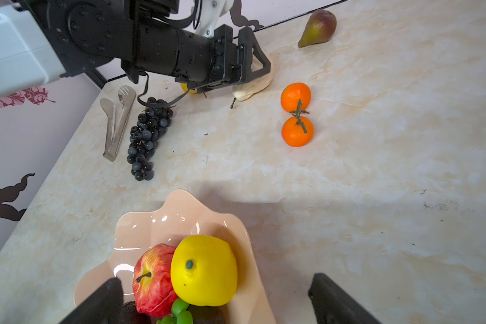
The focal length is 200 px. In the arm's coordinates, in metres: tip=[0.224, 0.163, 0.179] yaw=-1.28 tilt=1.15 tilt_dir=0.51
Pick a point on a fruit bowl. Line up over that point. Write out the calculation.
Fruit bowl: pixel (173, 211)
Spot straight below the gripper: (269, 303)
Error right in the picture ≈ -0.117 m
Error up in the picture ≈ 0.107 m
Picture right, in the arm's axes = (cos(yaw), sin(yaw)) = (cos(-1.28), sin(-1.28)) = (0.287, -0.958)
Picture up, in the arm's axes = (-sin(yaw), cos(yaw)) = (0.958, 0.287)
Move = error right · picture right + error up · picture up = -0.117 · (0.287, -0.958) + 0.107 · (0.958, 0.287) = (0.069, 0.143) m
New position = tip + move = (0.224, 0.163) + (0.069, 0.143) = (0.293, 0.306) m
Length of the move = √(0.069² + 0.143²) = 0.159 m
Lined up before moving (within 0.02 m)? 0.159 ≥ 0.02, so no
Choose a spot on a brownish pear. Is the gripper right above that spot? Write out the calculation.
Brownish pear: pixel (319, 27)
Spot straight below the gripper: (269, 303)
Error right in the picture ≈ 0.146 m
Error up in the picture ≈ 0.378 m
Picture right, in the arm's axes = (cos(yaw), sin(yaw)) = (cos(-1.28), sin(-1.28)) = (0.287, -0.958)
Picture up, in the arm's axes = (-sin(yaw), cos(yaw)) = (0.958, 0.287)
Move = error right · picture right + error up · picture up = 0.146 · (0.287, -0.958) + 0.378 · (0.958, 0.287) = (0.404, -0.031) m
New position = tip + move = (0.224, 0.163) + (0.404, -0.031) = (0.628, 0.132) m
Length of the move = √(0.404² + (-0.031)²) = 0.405 m
Lined up (within 0.02 m)? 0.405 ≥ 0.02, so no
